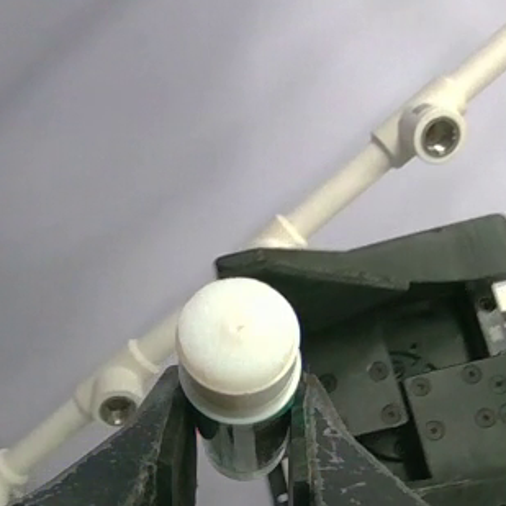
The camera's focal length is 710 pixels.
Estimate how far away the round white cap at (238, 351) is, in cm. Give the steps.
True size ≈ 1.8 cm
Edge pixels: (177, 351), (298, 351)
Size in the image = 298 - 177 = 121 px
Depth = focal length · true size / size in the image = 710 · 1.8 / 121 = 10.6 cm
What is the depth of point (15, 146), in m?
0.828
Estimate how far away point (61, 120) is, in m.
0.819
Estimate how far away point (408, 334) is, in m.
0.248
